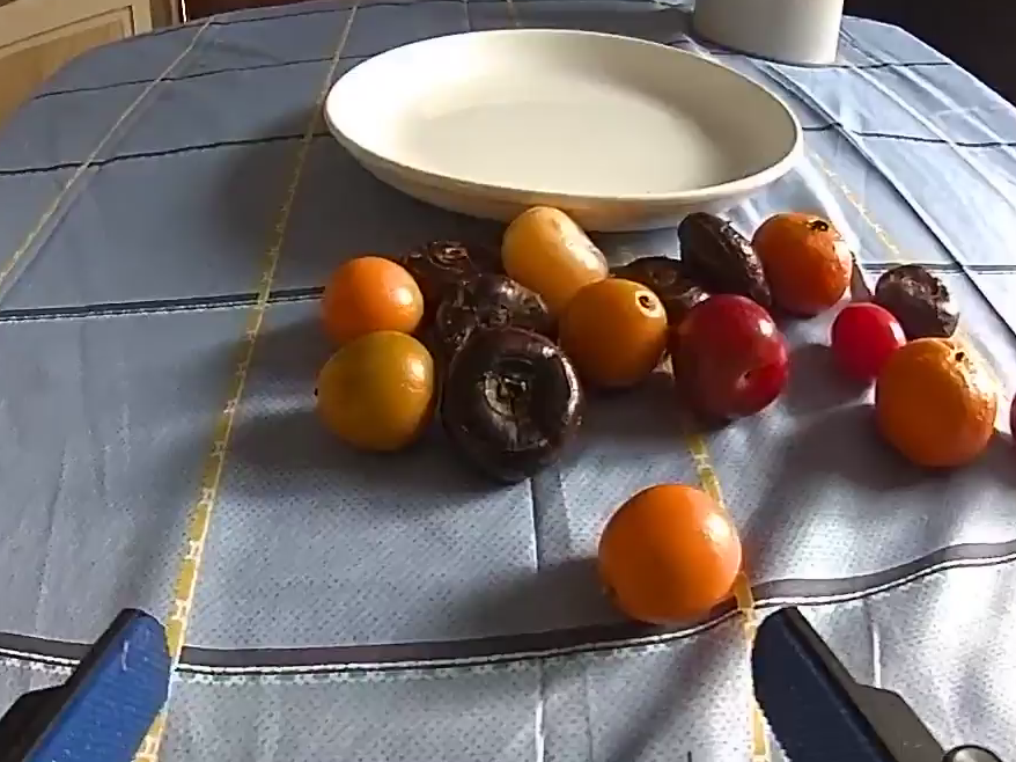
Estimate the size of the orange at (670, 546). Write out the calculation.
Actual span: about 3.5 cm
Opposite edges: (670, 484), (670, 622)
Span in the image = 622 - 484 = 138 px
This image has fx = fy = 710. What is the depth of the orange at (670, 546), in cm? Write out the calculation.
Distance from the camera = focal length * actual span / span in the image = 710 * 3.5 / 138 = 18.0 cm
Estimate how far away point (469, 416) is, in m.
0.211
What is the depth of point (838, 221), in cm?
32.6
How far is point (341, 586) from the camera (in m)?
0.195
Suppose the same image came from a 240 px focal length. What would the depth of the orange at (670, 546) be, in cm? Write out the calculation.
Distance from the camera = focal length * actual span / span in the image = 240 * 3.5 / 138 = 6.1 cm
